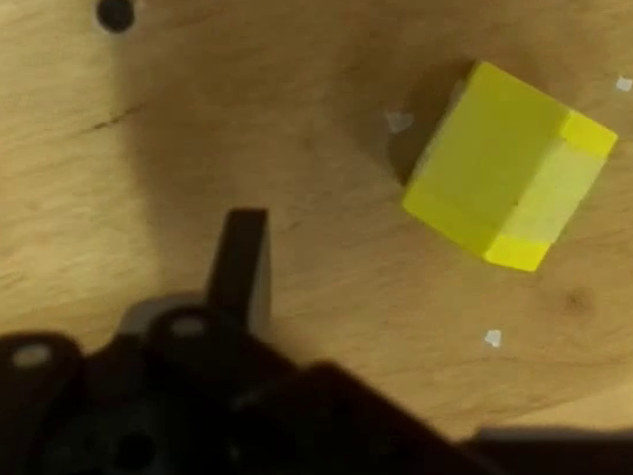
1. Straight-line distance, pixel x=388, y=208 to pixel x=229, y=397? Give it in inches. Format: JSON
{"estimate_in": 5.4}
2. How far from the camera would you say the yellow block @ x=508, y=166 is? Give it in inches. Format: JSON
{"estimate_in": 7.7}
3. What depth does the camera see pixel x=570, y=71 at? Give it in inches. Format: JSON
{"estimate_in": 8.7}
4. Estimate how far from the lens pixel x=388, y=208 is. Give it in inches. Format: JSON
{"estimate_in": 9.0}
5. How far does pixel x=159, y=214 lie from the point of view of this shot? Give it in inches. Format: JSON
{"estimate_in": 8.7}
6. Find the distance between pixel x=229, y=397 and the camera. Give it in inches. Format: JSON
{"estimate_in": 3.9}
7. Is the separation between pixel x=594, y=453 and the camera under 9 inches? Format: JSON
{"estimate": true}
